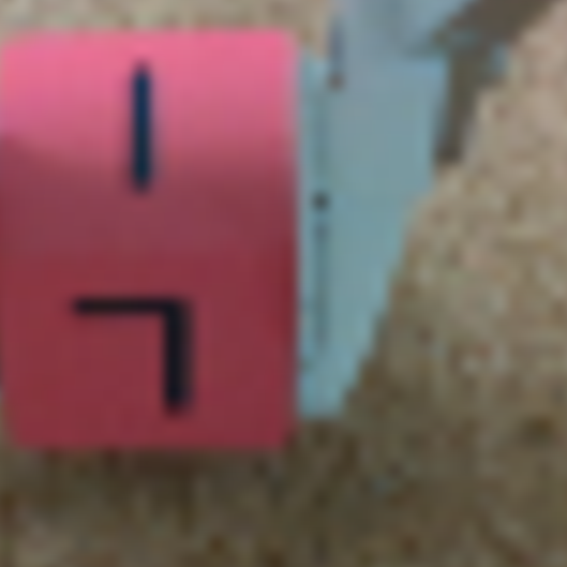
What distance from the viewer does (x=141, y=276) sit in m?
0.166

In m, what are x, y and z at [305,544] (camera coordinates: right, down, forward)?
(0.003, 0.032, 0.189)

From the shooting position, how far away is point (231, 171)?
0.167 m

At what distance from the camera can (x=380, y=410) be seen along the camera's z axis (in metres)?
0.204

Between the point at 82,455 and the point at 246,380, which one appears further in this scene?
the point at 82,455

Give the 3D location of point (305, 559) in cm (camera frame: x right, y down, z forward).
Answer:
(0.3, 3.3, 18.7)

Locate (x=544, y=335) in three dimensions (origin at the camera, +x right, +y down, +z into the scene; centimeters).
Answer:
(3.5, 0.7, 21.4)

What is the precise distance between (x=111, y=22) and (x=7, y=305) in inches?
4.07

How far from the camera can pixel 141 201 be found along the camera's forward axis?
165 millimetres

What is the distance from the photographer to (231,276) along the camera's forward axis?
0.166m

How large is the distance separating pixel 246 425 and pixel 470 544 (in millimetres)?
31

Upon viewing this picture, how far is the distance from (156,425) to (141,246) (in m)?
0.026

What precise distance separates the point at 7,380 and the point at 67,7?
0.105 metres

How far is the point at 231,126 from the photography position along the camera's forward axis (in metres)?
0.169

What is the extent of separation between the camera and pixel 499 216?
230 millimetres

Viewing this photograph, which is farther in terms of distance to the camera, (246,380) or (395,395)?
(395,395)

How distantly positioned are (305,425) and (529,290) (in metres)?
0.040

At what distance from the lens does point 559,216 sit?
230 mm

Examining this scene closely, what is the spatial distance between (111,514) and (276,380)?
3.0 cm

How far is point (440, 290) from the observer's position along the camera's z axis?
219 millimetres
